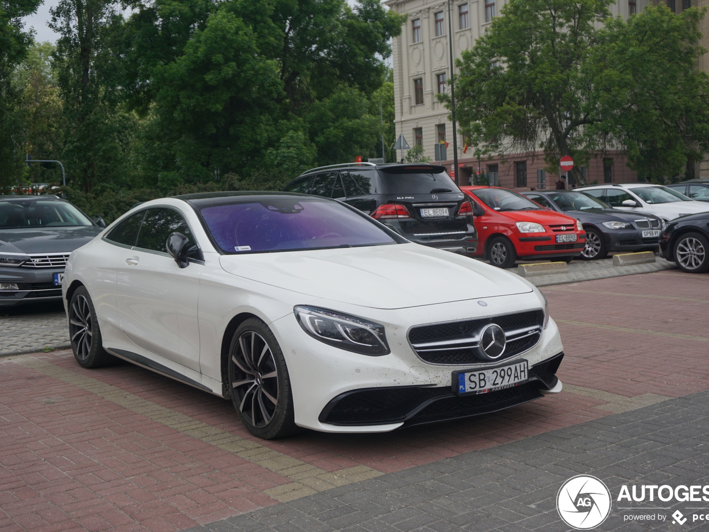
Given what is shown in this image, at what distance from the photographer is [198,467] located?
14.3ft

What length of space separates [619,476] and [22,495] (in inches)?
116

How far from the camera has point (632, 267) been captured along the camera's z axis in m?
14.7

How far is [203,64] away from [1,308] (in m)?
20.9

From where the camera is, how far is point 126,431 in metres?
5.10

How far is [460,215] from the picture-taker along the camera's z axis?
12252mm

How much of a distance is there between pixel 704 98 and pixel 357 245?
114 ft

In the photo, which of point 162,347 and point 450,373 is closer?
point 450,373

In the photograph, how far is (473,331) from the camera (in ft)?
14.7

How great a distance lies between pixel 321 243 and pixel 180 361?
1280mm

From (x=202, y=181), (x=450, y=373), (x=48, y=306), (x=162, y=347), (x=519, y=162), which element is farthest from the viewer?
(x=519, y=162)

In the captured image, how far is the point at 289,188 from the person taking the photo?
14.2m

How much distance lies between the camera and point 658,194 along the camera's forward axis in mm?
18723

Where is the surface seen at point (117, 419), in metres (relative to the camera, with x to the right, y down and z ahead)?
(-1.60, 1.03, 5.39)

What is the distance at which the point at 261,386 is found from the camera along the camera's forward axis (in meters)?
4.69

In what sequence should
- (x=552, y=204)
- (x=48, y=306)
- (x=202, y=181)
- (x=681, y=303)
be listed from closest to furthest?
(x=681, y=303)
(x=48, y=306)
(x=552, y=204)
(x=202, y=181)

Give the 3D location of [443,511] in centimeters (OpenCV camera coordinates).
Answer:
(39, 109, 354)

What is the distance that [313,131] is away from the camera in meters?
35.2

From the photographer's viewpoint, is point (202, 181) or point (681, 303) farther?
point (202, 181)

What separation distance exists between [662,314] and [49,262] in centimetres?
759

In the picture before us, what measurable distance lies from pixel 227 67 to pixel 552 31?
15819 mm

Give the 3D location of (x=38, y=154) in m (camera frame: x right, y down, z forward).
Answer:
(-26.66, -9.42, 67.66)

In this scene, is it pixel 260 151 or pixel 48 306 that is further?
pixel 260 151
